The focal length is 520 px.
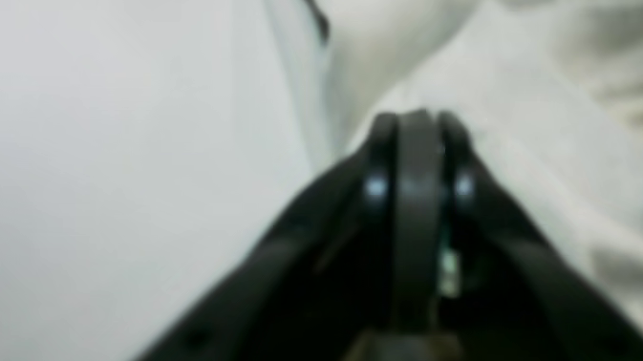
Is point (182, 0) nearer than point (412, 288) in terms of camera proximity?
No

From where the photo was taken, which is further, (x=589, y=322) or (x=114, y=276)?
(x=114, y=276)

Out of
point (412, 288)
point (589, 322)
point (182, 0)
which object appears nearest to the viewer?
point (589, 322)

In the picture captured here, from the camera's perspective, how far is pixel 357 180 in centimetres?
9.7

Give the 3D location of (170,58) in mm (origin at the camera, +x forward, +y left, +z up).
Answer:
(127, 34, 28)

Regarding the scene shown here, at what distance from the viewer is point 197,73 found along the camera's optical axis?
0.128 m

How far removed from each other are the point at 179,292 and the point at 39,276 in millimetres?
27

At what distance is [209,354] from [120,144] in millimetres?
72

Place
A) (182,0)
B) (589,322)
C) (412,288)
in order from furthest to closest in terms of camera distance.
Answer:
(182,0) > (412,288) > (589,322)

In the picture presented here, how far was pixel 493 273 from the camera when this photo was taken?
8.0 cm

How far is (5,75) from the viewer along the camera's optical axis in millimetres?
116

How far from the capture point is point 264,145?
13.3 centimetres

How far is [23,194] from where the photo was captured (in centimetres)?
11.7

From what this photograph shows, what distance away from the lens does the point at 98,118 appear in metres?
0.121

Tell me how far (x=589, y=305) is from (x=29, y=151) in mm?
111

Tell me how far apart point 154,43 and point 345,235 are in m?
0.069

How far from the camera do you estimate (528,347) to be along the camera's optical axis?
0.225 ft

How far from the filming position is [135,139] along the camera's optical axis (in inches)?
4.86

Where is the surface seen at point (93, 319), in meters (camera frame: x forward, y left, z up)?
(0.120, 0.048, -0.030)

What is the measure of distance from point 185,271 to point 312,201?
0.047 m

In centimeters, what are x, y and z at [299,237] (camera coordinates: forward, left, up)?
(8.5, 0.3, -0.9)

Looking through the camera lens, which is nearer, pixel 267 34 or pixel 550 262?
pixel 550 262

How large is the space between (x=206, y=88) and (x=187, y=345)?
76mm
